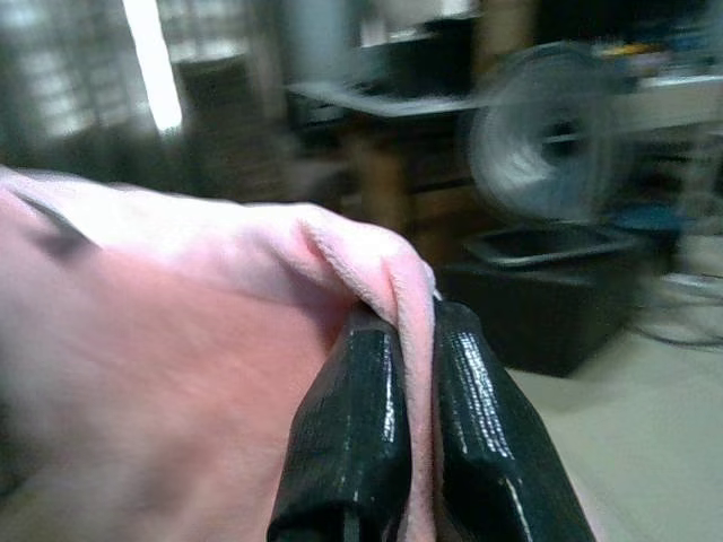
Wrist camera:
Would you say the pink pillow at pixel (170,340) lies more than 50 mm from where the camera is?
Yes.

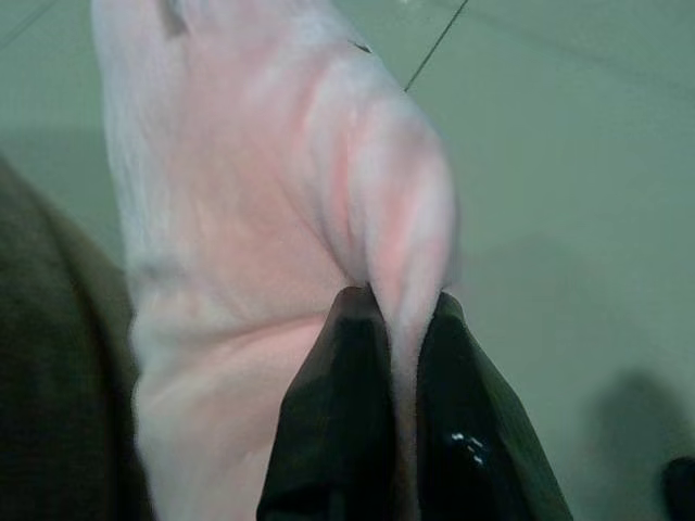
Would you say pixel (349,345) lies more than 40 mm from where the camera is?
Yes.

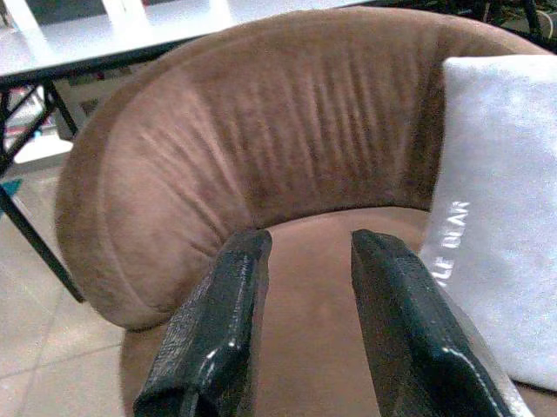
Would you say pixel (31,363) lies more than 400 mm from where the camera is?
Yes.

